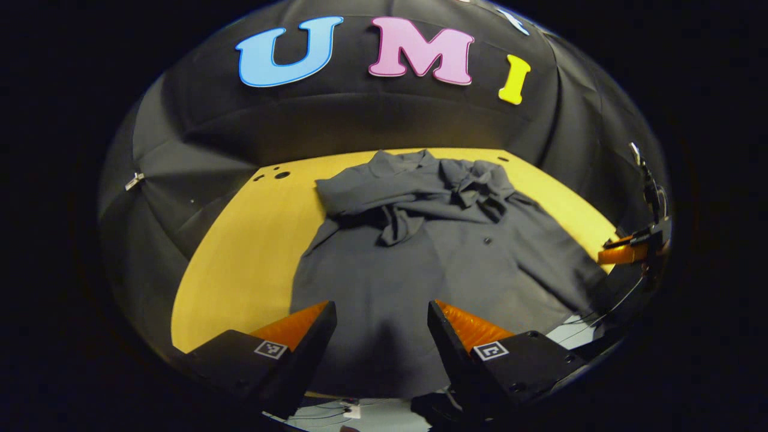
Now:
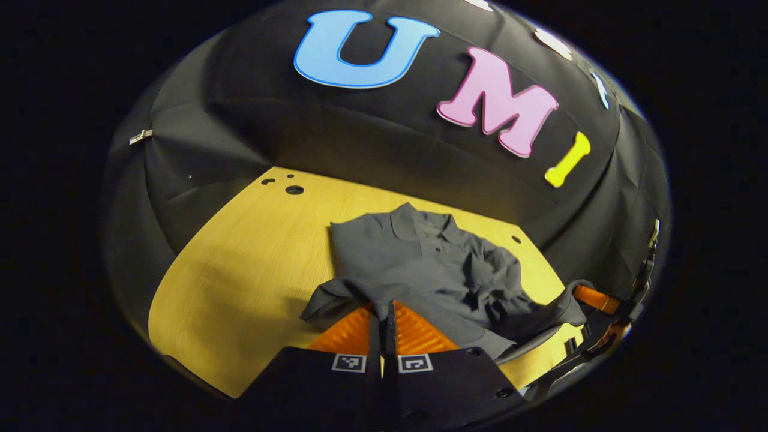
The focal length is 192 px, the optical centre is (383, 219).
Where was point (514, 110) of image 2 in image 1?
[435, 51]
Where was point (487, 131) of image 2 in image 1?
[420, 73]
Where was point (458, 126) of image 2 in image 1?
[393, 78]
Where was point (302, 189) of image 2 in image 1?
[289, 172]
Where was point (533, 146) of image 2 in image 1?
[469, 73]
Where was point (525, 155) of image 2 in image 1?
[467, 82]
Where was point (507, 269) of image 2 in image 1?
[491, 173]
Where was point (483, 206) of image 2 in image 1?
[456, 139]
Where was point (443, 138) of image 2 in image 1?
[387, 91]
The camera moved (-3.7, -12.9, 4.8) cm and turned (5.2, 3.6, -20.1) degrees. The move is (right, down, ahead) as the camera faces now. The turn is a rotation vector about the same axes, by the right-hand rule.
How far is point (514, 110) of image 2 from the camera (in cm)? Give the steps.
In image 1: (435, 51)
Lens distortion: too large to triangulate
Estimated depth ≈ 35.9 cm
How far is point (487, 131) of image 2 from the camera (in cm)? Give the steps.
In image 1: (420, 73)
Lens distortion: too large to triangulate
Estimated depth ≈ 42.6 cm
